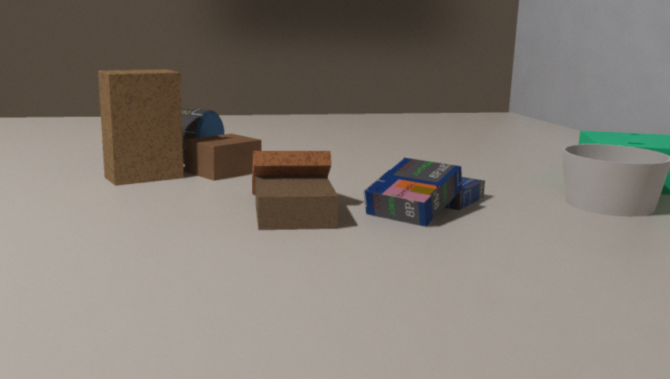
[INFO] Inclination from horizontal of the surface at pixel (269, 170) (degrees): 36
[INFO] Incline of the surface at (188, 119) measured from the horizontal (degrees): 43
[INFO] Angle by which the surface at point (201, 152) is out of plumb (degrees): 0
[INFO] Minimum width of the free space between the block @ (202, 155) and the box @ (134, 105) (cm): 1.4
